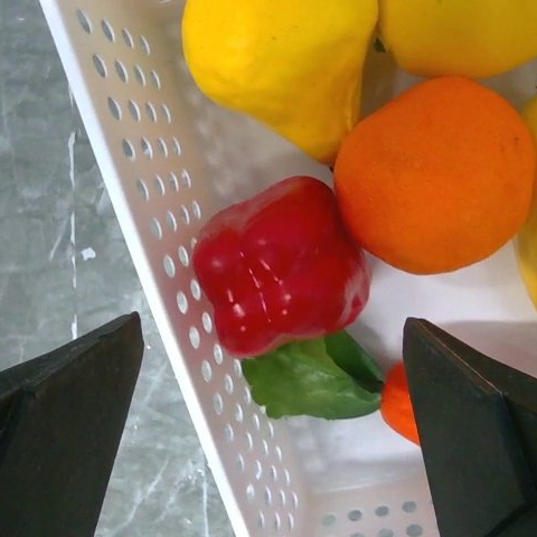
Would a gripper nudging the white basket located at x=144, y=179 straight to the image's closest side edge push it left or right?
left
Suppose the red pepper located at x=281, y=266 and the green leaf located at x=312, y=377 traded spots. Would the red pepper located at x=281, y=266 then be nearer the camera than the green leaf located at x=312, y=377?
no
